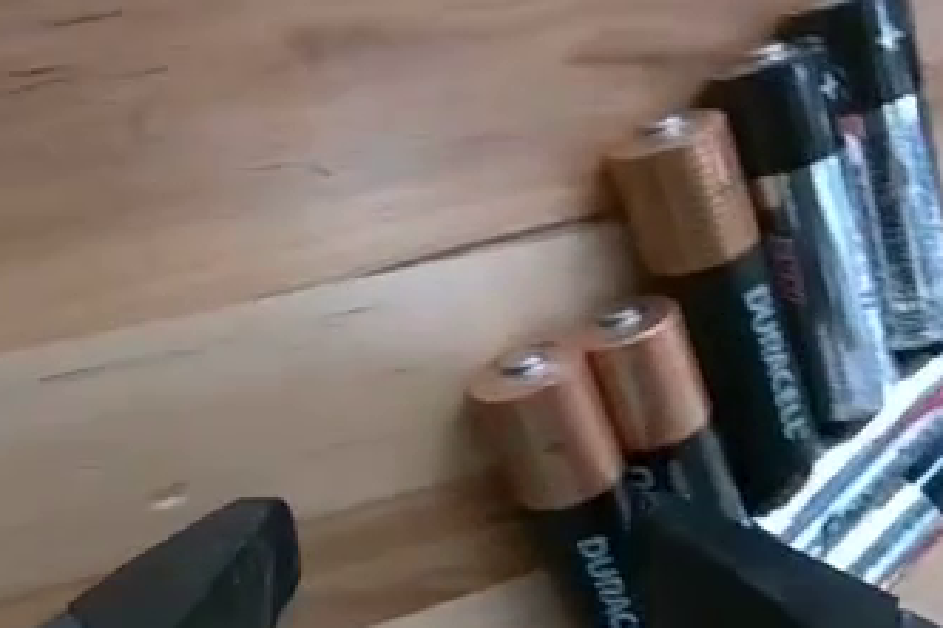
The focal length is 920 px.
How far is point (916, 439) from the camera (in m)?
0.114
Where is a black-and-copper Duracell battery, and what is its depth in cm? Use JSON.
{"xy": [677, 180], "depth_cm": 9.6}
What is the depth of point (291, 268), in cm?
9.2
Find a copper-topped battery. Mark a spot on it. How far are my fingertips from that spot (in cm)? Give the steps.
Where the fingertips would meet: at (463, 538), depth: about 11.0 cm
Copper-topped battery: at (532, 393), depth: about 9.4 cm
Forward = object depth - fingertip depth = 9.4 - 11.0 = -1.6 cm
Right of the fingertips: about 0.6 cm
Down from the fingertips: about -1.7 cm
Straight-line distance = sqrt(forward^2 + right^2 + down^2) = sqrt((-1.6)^2 + 0.6^2 + (-1.7)^2) = 2.4 cm
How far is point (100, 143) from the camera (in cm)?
8.4
